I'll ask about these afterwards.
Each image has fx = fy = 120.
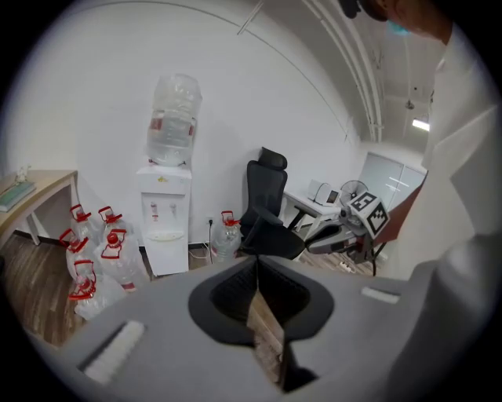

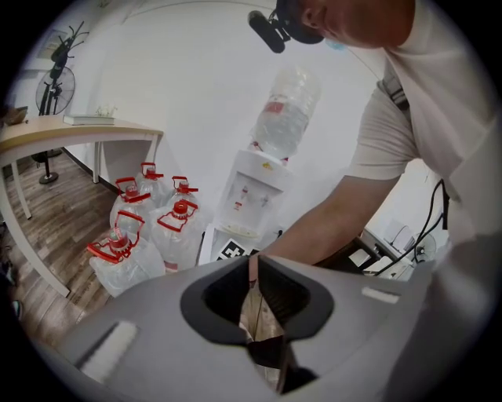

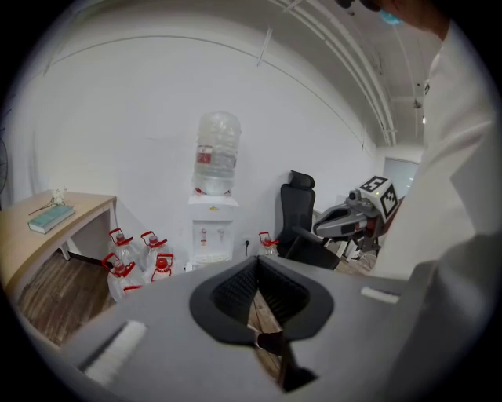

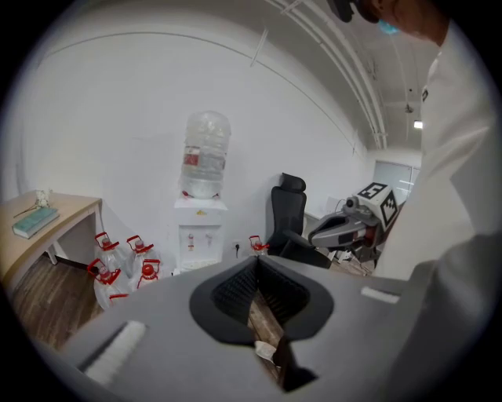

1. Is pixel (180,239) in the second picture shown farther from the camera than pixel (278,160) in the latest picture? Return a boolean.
false
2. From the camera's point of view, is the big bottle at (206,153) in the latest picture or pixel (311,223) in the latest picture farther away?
pixel (311,223) in the latest picture
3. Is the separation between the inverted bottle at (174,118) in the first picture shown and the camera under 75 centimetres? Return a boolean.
true
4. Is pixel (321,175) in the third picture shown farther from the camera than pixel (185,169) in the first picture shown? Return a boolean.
true
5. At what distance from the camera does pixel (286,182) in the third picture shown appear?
around 118.2 centimetres
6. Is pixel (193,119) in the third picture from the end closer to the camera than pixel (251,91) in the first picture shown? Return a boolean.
true
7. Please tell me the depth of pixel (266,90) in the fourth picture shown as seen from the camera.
around 88.0 centimetres
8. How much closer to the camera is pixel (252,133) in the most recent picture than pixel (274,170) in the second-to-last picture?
16.1 centimetres
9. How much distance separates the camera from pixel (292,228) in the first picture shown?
around 120.6 centimetres
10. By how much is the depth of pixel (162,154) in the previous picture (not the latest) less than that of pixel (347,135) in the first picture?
121.8 centimetres
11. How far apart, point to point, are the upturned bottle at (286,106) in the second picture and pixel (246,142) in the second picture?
around 34.3 centimetres
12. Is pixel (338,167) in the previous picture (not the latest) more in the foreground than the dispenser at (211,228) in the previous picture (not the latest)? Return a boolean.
false
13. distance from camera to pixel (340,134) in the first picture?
around 175.1 centimetres
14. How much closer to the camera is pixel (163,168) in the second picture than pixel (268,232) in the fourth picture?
53.2 centimetres
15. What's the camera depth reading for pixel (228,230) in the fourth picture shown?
around 104.1 centimetres
